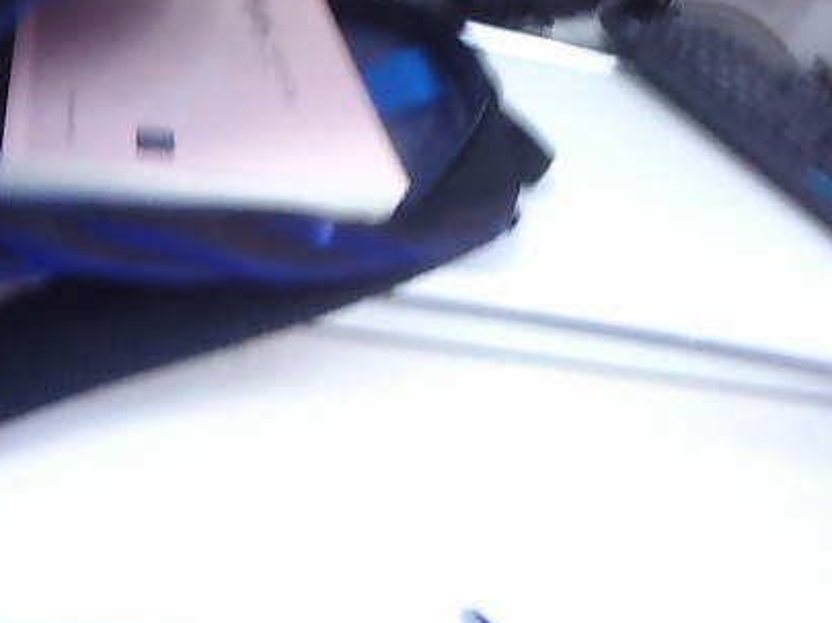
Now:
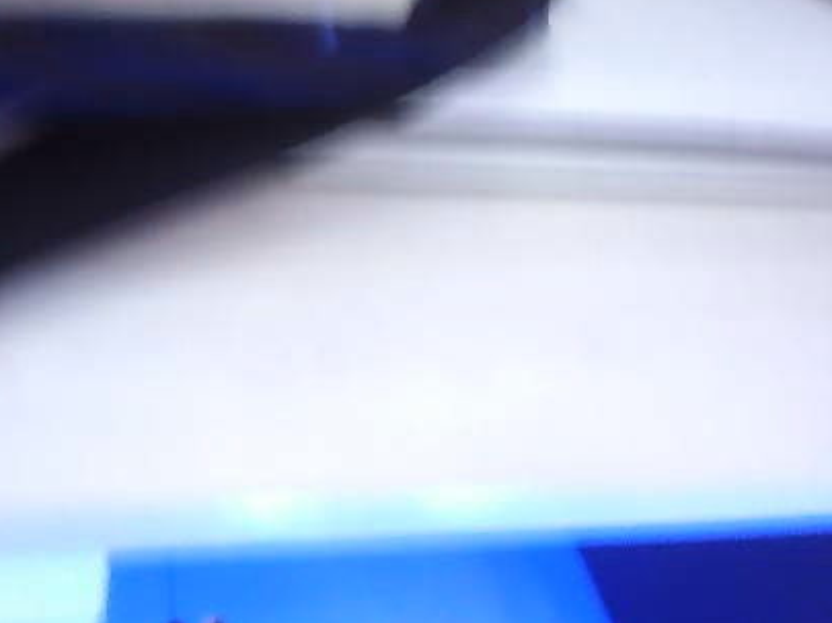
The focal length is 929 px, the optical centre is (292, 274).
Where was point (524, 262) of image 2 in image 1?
[482, 423]
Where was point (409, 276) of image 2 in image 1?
[379, 428]
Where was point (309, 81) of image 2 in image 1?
[306, 267]
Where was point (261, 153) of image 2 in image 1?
[261, 314]
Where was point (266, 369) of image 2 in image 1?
[244, 505]
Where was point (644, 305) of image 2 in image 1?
[582, 473]
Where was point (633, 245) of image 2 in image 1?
[581, 416]
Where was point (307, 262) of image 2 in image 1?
[291, 407]
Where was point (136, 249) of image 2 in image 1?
[145, 383]
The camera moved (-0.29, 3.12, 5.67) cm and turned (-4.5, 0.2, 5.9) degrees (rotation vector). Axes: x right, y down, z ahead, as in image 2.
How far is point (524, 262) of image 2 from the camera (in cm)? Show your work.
Same point in image 1: (482, 423)
Lens distortion: small
Corrected for the turn = (482, 423) rotated by (4.5, -0.2, -5.9) degrees = (487, 329)
Shift in y = 329 - 262 = 67 px
Pixels from centre = 329 - 274 = 55 px
Depth = (focal length × move down - pixels from centre × move ahead) / shift = (929 × 3.12 - 55 × 5.67) / 67 = (2898.48 - 311.85) / 67 = 2586.63 / 67 = 38.6 cm
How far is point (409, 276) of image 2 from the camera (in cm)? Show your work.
Same point in image 1: (379, 428)
Lens distortion: small
Corrected for the turn = (379, 428) rotated by (4.5, -0.2, -5.9) degrees = (386, 344)
Shift in y = 344 - 276 = 68 px
Pixels from centre = 344 - 274 = 70 px
Depth = (focal length × move down - pixels from centre × move ahead) / shift = (929 × 3.12 - 70 × 5.67) / 68 = (2898.48 - 396.9) / 68 = 2501.58 / 68 = 36.8 cm
